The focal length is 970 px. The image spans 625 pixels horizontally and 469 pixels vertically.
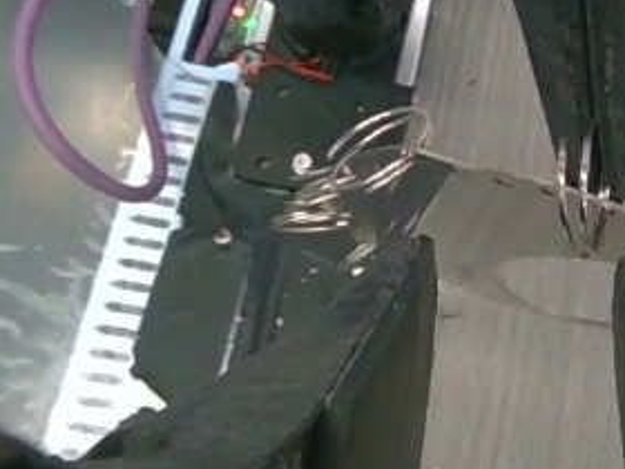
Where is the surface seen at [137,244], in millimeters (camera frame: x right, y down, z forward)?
(-81, 4, 501)

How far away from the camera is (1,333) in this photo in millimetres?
494

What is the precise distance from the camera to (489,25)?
52.2cm

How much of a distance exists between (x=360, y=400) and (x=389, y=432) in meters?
0.02

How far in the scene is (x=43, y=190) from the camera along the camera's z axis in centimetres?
51.1

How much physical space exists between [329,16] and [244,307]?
15.1cm

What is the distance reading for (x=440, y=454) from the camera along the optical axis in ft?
1.53

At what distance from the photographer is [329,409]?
87 mm

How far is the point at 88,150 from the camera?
0.52 meters

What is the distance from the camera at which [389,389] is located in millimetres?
106

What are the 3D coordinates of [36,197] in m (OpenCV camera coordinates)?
(-0.129, -0.019, 0.510)

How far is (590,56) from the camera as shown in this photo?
0.14 m

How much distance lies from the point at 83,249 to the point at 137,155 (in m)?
0.05

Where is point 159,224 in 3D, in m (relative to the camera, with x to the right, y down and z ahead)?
(-0.071, -0.006, 0.502)

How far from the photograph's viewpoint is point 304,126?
1.651 feet

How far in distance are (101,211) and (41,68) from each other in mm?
84

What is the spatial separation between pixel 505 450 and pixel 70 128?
0.880 ft
